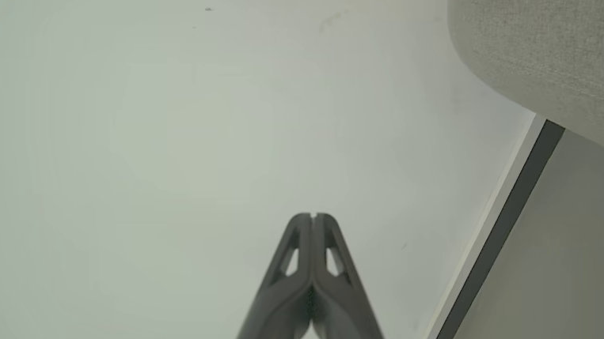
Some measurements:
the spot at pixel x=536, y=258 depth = 66.1 cm.
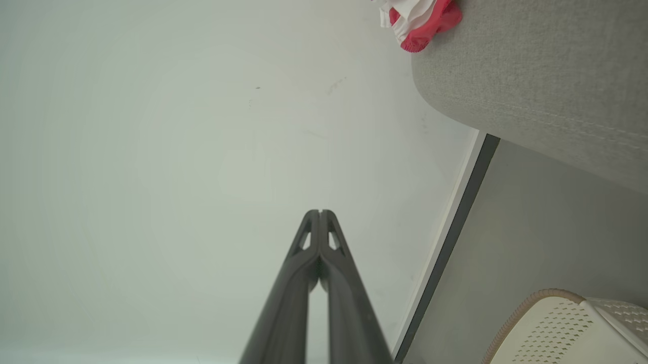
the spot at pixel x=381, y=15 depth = 30.0 cm.
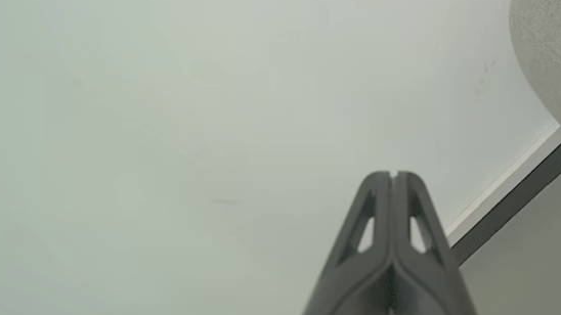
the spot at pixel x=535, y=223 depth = 70.9 cm.
